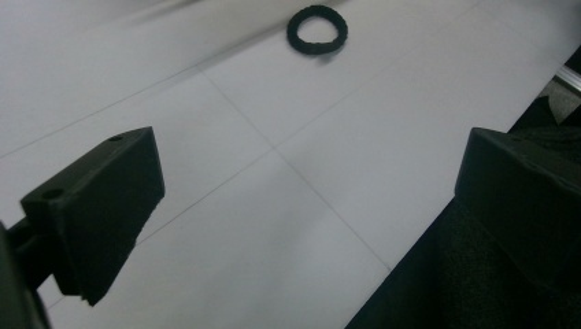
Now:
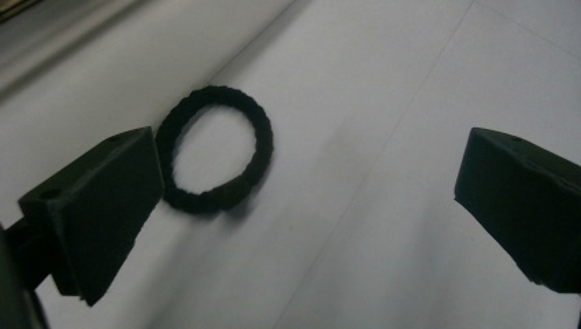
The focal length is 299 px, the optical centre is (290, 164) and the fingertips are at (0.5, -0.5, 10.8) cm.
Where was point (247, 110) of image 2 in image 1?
[335, 21]
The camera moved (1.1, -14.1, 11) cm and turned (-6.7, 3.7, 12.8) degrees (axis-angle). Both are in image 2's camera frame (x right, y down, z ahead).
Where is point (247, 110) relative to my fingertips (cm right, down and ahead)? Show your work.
Same point in image 1: (335, 21)
Lens distortion: small
Corrected for the turn = (335, 21) rotated by (6.7, -3.7, -12.8) degrees = (279, -29)
Disparity in y = -29 - 110 = -139 px
Pixels from centre = -29 - 164 = -193 px
Depth = (focal length * move down - pixels from centre * move ahead) / disparity = (299 * (-14.1) - (-193) * 11) / (-139) = (-4215.9 - (-2123)) / (-139) = -2092.9 / (-139) = 15.1 cm
Right of the camera = (x - centre x) * depth / focal length = (247 - 290) * 15.1 / 299 = -2.2 cm
Down from the camera = (y - centre y) * depth / focal length = (110 - 164) * 15.1 / 299 = -2.7 cm
Offset = (right, down, depth) - fingertips = (-2.2, -2.7, 15.1) - (0.5, -0.5, 10.8) = (-2.7, -2.2, 4.3) cm
Would the fingertips close on that exact spot? no
